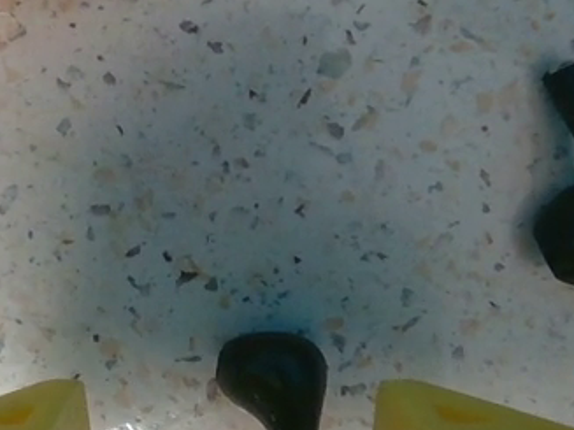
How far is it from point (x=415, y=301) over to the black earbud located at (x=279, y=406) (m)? Roughly 0.027 m in a straight line.
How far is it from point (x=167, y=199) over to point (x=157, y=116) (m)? Roughly 0.013 m in a straight line.
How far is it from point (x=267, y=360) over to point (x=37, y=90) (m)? Roughly 0.053 m in a straight line.
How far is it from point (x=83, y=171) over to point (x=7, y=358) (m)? Roughly 0.033 m in a straight line.
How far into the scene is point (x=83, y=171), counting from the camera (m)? Close to 0.103 m.
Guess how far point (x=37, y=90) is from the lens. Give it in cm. 10.0 cm or so.
